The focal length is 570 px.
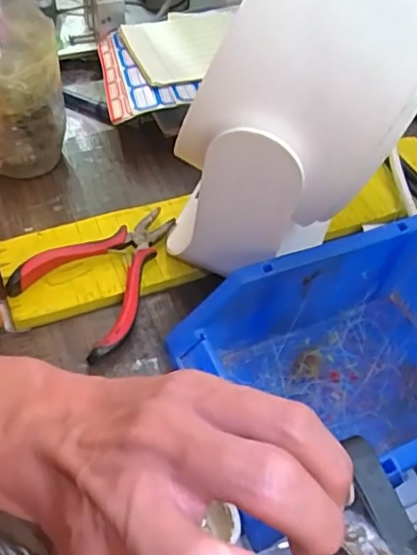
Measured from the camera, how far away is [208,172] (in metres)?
0.294

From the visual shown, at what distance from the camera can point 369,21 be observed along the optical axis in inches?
10.00

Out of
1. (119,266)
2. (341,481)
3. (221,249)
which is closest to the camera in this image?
(341,481)

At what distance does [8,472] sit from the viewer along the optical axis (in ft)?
0.672

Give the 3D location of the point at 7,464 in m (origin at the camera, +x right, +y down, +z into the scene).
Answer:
(-0.072, 0.067, 0.205)

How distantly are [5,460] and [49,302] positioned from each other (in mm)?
171

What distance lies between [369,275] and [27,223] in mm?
250

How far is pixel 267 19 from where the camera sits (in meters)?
0.247

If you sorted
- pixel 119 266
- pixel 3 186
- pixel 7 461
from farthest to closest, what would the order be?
pixel 3 186 > pixel 119 266 > pixel 7 461

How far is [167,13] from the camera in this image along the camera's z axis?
1.754 feet

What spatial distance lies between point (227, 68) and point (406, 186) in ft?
0.765

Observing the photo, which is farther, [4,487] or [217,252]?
[217,252]

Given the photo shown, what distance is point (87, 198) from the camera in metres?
0.445

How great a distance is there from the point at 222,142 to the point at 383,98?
0.249ft

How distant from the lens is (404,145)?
1.582ft

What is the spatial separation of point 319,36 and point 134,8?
33.5cm

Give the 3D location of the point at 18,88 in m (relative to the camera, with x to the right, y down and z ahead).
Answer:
(-0.127, -0.127, 0.378)

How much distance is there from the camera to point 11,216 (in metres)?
0.427

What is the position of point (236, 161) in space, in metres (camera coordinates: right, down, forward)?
(0.014, -0.058, 0.284)

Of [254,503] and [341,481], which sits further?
[341,481]

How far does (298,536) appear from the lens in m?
0.134

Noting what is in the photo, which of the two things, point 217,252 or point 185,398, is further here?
point 217,252
